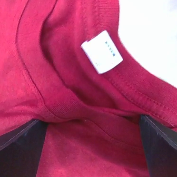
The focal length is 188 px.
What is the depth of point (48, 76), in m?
0.135
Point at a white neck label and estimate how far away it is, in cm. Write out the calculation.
Location: (102, 51)
Edges: (93, 38), (111, 69)
Apparent size = sqrt((111 - 93)**2 + (69 - 38)**2) = 36 px
Physical size ~ 2.4 cm
Distance from the camera = focal length * physical size / apparent size = 188 * 2.4 / 36 = 12.5 cm
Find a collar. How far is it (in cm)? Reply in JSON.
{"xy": [65, 104], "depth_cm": 13.5}
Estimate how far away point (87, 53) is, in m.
0.129
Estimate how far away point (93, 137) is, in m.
0.153
